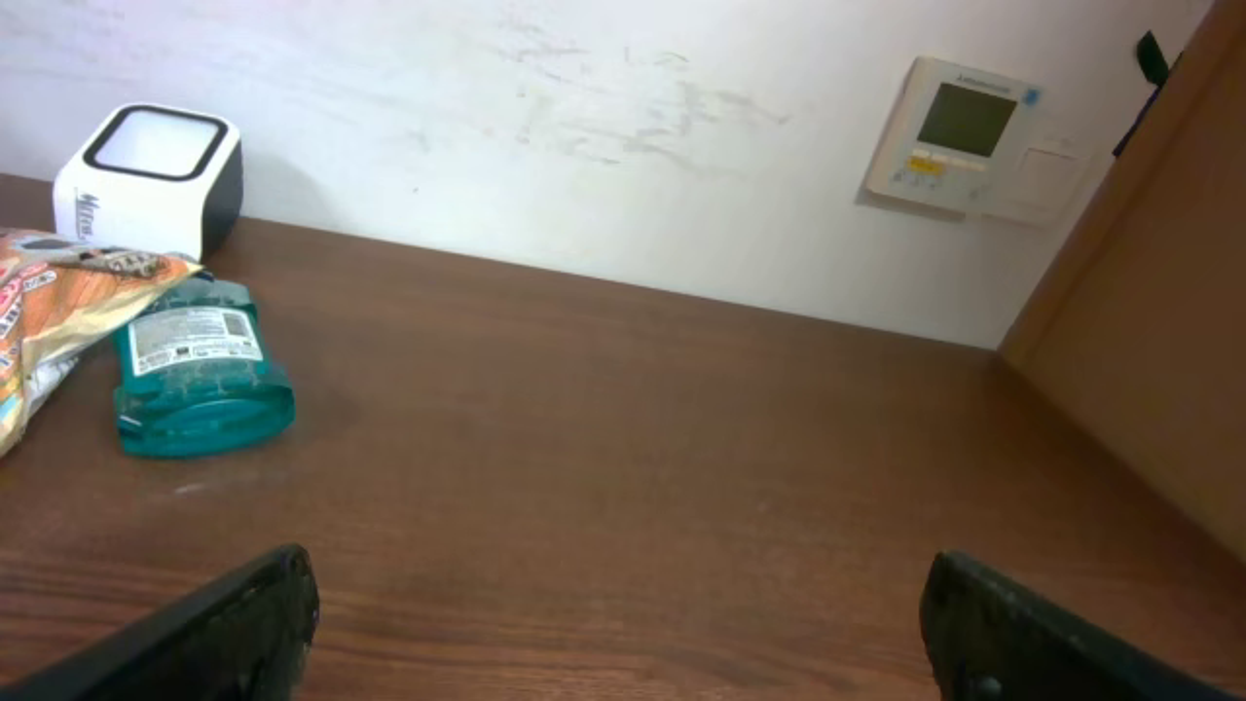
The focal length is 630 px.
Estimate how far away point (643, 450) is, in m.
0.409
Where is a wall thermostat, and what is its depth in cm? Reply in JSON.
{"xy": [962, 162], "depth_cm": 61.8}
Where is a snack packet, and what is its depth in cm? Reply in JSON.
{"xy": [80, 289], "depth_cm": 31.5}
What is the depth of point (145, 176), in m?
0.439
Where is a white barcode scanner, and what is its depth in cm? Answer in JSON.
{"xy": [148, 182], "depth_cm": 43.7}
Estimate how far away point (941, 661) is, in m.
0.090
